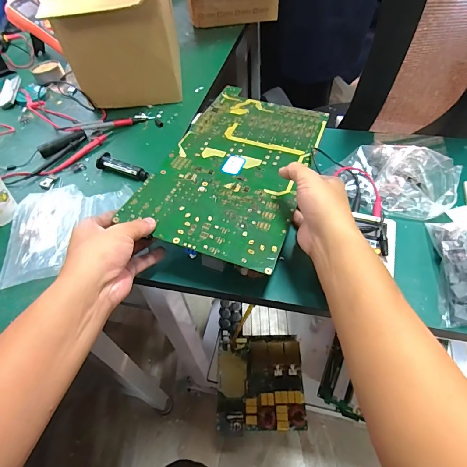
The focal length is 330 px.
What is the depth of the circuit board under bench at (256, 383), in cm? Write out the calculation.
Edge pixels: (261, 336), (261, 430)
Physical size ≈ 24.3 cm
Apparent size = 430 - 336 = 94 px
Depth = focal length × physical size / apparent size = 330 × 24.3 / 94 = 85.3 cm
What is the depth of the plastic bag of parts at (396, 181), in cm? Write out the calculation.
Edge pixels: (339, 163), (459, 183)
Physical size ≈ 17.0 cm
Apparent size = √((459 - 339)² + (183 - 163)²) = 122 px
Depth = focal length × physical size / apparent size = 330 × 17.0 / 122 = 46.0 cm
